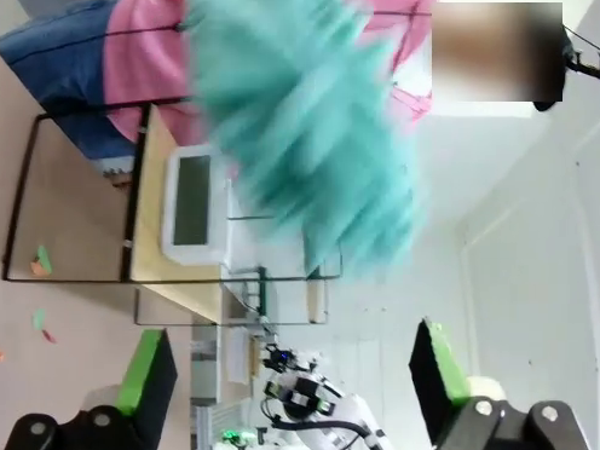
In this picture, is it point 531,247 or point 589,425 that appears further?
point 531,247

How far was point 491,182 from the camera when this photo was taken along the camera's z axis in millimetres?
3401

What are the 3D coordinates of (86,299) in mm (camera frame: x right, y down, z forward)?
(-310, 108, 577)

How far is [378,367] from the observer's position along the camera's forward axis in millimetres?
4004

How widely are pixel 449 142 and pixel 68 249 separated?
291.0cm

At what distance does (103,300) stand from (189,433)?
1.943ft

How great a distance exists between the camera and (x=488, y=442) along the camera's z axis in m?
0.087

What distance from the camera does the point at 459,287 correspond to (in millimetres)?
4133

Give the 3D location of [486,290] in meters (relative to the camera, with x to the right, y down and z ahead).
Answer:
(1.606, 0.561, 3.490)

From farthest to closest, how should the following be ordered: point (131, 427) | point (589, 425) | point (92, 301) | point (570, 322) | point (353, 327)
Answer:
point (353, 327)
point (570, 322)
point (589, 425)
point (92, 301)
point (131, 427)

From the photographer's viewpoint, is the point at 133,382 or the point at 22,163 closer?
the point at 133,382

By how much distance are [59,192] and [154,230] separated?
187mm

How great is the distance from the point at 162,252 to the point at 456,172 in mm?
3270

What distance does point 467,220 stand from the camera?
4065 millimetres

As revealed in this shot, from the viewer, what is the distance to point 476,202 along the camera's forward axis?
12.391ft

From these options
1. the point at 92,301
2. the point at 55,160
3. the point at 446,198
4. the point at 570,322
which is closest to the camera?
the point at 55,160

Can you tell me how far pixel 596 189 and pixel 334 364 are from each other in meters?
2.922

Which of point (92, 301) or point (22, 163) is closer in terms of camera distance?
point (22, 163)

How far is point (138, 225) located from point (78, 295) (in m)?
0.238

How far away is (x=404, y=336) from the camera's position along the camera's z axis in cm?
408.4

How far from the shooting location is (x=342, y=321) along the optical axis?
4257 millimetres

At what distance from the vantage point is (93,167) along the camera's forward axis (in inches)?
24.07

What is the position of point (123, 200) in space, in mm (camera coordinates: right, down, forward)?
(-311, -45, 729)
